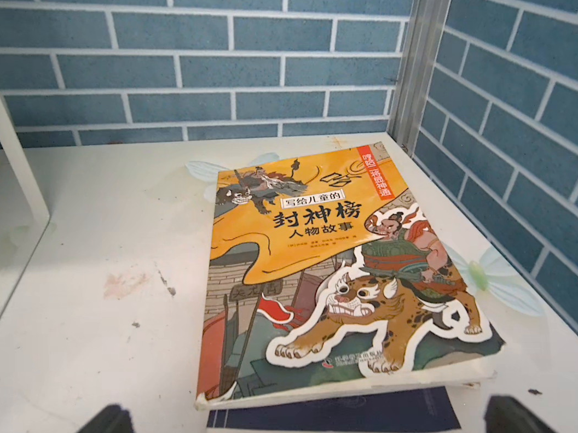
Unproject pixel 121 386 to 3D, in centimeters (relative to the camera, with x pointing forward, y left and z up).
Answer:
(22.0, 9.7, -9.2)

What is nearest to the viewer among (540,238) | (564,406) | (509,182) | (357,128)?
(564,406)

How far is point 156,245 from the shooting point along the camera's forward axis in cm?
31.2

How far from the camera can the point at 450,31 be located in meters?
0.433

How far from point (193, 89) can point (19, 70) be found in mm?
185

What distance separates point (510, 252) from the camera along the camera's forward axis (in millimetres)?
385

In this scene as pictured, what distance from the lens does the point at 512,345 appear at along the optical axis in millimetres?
257

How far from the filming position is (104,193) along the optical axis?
0.366 meters

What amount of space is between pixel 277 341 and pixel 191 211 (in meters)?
0.166

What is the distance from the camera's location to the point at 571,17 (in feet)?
0.953

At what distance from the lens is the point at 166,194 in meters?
0.371

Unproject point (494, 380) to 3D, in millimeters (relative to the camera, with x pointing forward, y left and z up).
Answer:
(233, -130, -96)

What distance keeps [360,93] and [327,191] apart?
227mm

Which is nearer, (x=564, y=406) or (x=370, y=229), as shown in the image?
(x=564, y=406)

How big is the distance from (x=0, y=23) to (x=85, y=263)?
0.898ft

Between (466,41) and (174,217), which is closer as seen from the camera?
(174,217)

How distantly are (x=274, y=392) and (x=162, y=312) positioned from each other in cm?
10.3

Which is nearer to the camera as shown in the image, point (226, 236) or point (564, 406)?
point (564, 406)

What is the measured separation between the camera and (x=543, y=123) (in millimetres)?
327

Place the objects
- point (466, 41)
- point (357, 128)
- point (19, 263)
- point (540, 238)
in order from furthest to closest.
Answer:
point (357, 128), point (466, 41), point (540, 238), point (19, 263)

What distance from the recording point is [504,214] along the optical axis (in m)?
0.387

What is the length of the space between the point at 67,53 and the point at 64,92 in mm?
42

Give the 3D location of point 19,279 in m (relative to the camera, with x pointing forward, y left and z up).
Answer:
(0.279, 0.198, -0.043)
